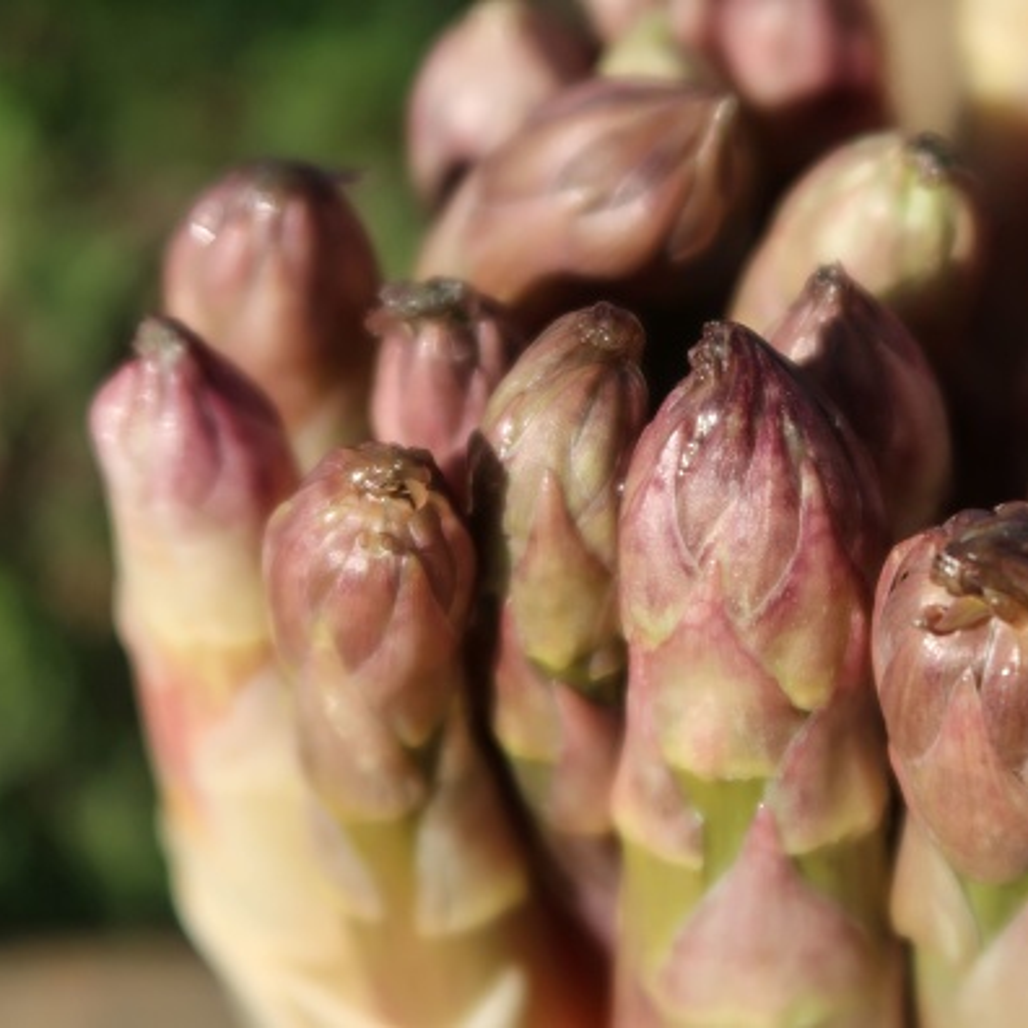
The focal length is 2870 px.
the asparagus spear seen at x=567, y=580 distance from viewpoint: 217 millimeters
